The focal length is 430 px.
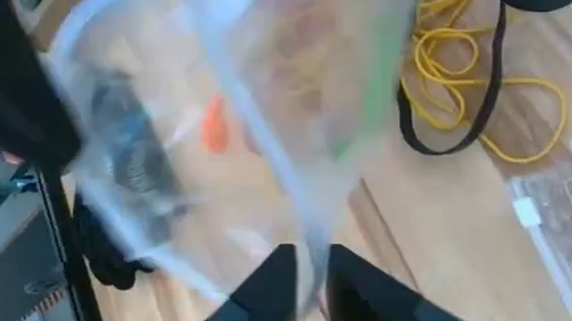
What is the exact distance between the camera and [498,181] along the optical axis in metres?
0.230

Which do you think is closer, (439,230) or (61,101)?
(61,101)

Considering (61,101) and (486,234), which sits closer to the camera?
(61,101)

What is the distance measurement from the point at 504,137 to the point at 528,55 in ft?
0.140

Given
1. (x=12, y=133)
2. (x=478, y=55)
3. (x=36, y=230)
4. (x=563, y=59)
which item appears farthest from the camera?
(x=36, y=230)

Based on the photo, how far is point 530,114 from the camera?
0.732ft

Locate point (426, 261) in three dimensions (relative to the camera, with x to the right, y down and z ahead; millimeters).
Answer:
(82, 59, 249)

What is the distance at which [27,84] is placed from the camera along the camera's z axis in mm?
111

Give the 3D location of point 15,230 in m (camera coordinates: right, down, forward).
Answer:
(-1.508, 0.387, 2.315)

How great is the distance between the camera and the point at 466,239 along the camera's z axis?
23.7 cm

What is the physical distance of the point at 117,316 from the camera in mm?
422

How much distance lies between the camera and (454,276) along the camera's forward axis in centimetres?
23.9

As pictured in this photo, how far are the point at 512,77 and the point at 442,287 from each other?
12.0 cm

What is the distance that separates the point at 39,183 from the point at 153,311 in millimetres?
222

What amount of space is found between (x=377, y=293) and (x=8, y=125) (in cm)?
9.9

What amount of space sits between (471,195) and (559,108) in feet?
0.195

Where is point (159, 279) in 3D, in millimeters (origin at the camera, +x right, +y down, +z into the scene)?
(-116, 110, 386)

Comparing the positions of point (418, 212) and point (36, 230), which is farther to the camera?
point (36, 230)

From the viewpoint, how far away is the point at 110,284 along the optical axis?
1.360 ft

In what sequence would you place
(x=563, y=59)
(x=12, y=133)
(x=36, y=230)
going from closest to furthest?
(x=12, y=133) → (x=563, y=59) → (x=36, y=230)

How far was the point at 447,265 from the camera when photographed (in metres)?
0.242

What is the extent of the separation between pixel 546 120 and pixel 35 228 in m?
2.468

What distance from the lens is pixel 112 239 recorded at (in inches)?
15.13
